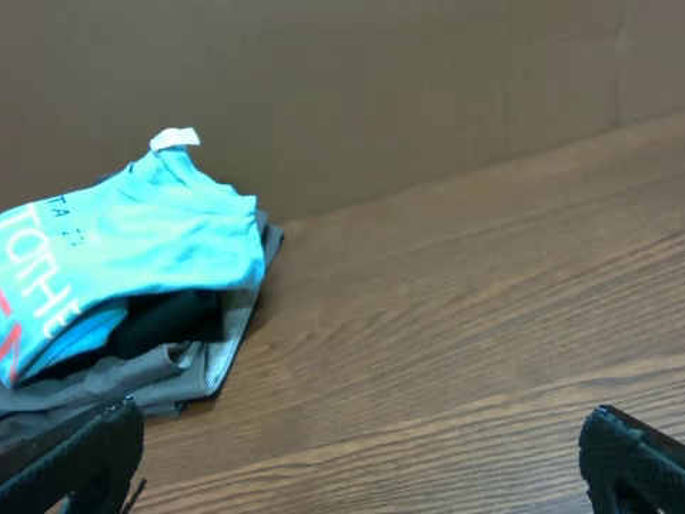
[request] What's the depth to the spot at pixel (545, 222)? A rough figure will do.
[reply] roughly 448 millimeters
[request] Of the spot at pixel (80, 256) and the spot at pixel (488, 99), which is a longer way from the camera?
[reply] the spot at pixel (488, 99)
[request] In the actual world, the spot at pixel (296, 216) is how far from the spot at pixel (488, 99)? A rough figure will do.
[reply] roughly 284 millimeters
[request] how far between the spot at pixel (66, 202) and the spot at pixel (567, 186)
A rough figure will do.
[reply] roughly 510 millimeters
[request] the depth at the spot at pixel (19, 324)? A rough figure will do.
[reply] roughly 352 millimeters
